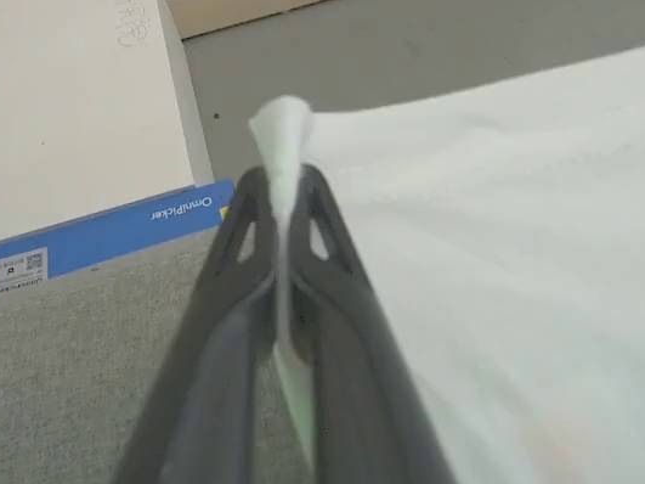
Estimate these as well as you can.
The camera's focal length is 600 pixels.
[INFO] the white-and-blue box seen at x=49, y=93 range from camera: 463 millimeters
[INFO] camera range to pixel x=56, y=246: 416 millimeters
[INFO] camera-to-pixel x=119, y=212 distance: 422 millimeters
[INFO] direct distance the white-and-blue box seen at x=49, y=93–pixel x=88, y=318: 359 millimeters
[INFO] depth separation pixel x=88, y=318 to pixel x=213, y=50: 476 millimeters
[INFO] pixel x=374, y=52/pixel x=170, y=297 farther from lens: pixel x=374, y=52
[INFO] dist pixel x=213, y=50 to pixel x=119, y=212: 301 millimeters
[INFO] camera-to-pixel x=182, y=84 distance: 535 millimeters
